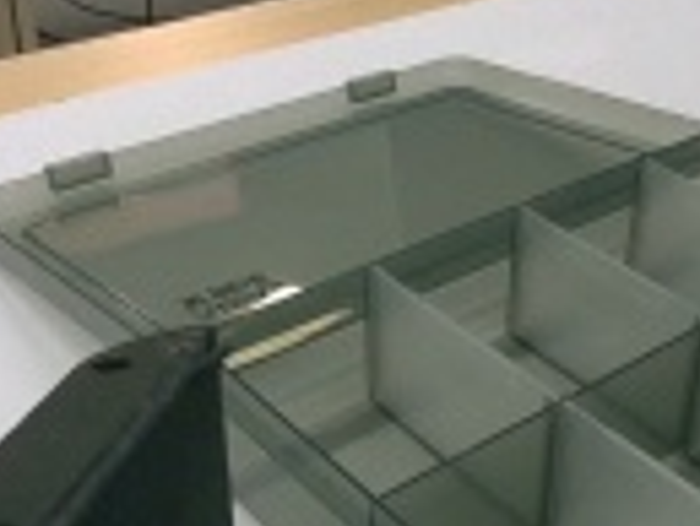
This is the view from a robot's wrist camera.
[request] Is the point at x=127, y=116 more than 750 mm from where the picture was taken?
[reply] no
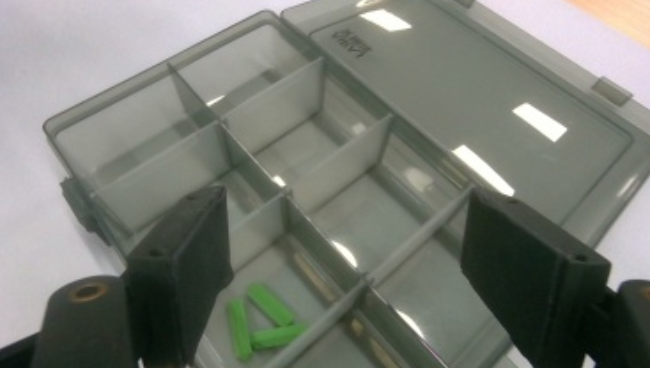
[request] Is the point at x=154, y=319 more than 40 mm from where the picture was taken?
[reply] yes
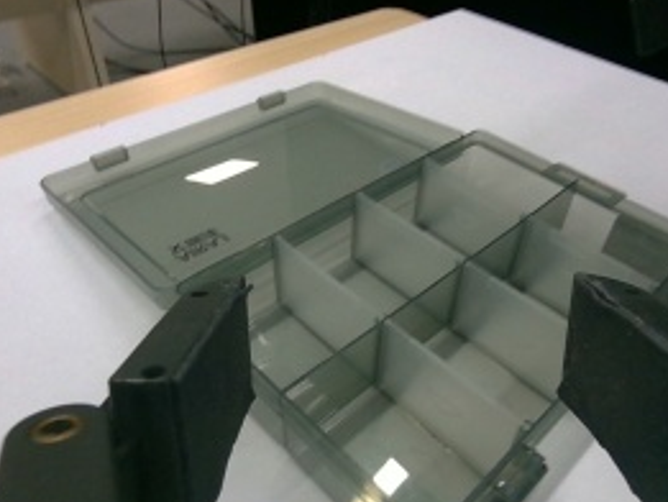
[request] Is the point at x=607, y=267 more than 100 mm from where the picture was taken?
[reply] yes
